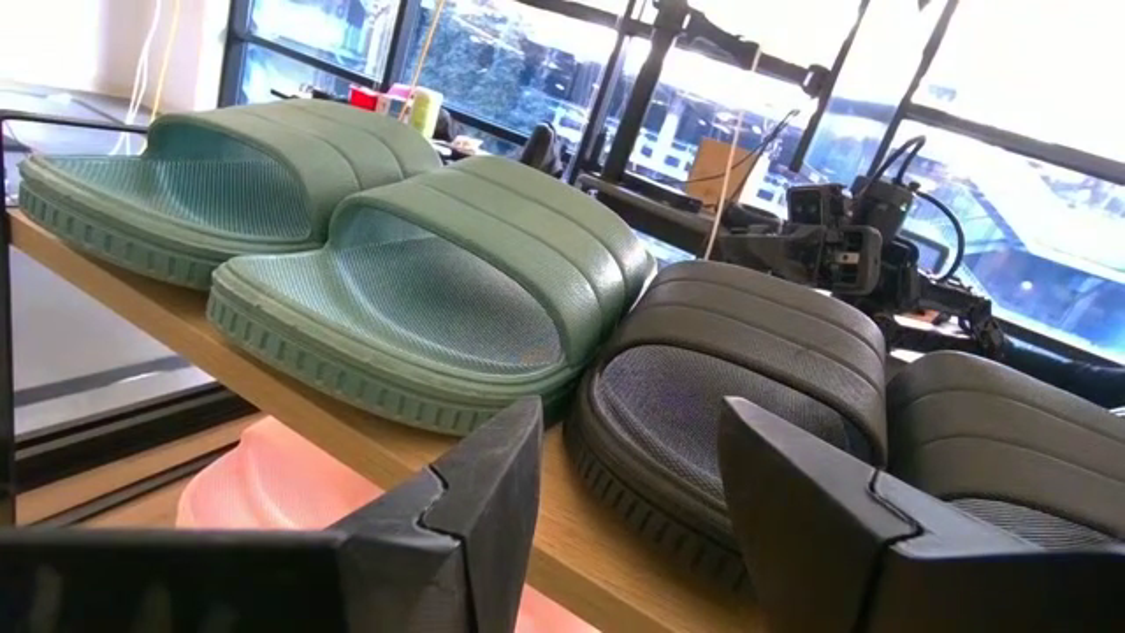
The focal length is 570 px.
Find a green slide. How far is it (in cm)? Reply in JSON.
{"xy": [239, 178], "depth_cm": 22.1}
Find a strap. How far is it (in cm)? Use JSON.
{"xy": [348, 152], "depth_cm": 22.5}
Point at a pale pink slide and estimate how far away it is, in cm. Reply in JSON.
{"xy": [255, 484], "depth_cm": 29.8}
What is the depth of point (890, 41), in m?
2.716
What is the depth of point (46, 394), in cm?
145.3
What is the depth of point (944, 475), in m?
0.158
